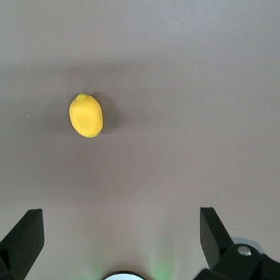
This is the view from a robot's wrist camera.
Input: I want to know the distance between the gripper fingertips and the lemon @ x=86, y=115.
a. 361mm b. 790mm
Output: a
